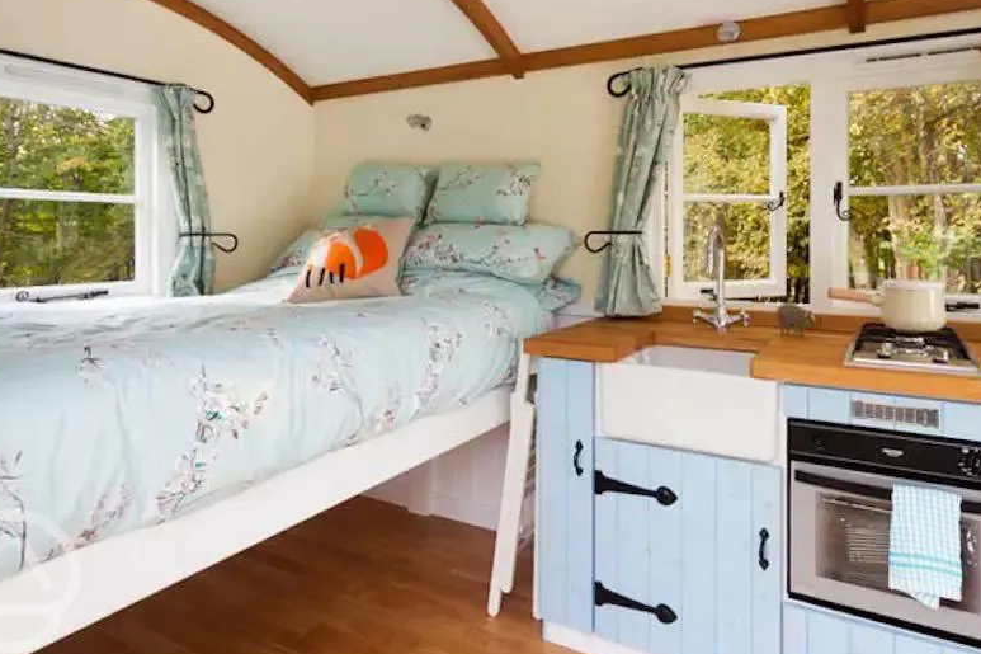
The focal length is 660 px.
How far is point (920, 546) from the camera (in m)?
1.583
